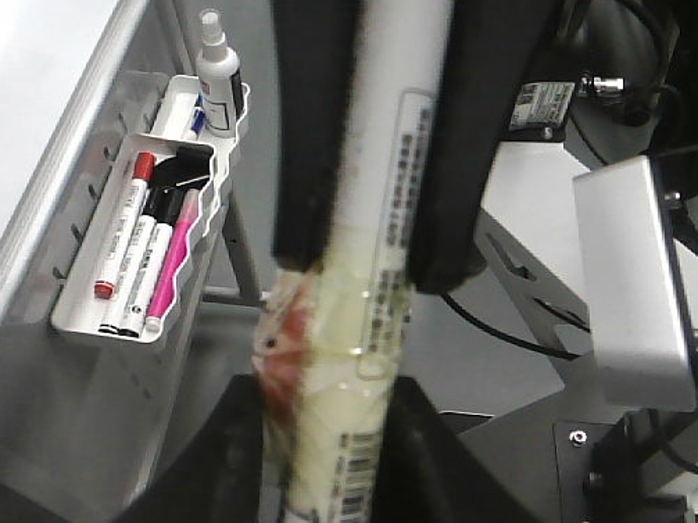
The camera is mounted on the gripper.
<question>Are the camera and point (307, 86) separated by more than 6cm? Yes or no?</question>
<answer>yes</answer>
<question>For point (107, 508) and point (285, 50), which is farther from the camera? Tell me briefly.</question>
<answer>Of point (107, 508) and point (285, 50), the more distant from the viewpoint is point (107, 508).</answer>
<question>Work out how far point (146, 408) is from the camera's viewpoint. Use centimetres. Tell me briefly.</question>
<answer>From where the picture was taken, point (146, 408) is about 74.3cm away.</answer>
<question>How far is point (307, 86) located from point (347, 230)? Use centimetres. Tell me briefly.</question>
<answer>From point (307, 86) to point (347, 230) it is 2.1cm.</answer>
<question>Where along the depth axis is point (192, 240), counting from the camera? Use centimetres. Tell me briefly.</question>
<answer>The distance from the camera to point (192, 240) is 56.9cm.</answer>
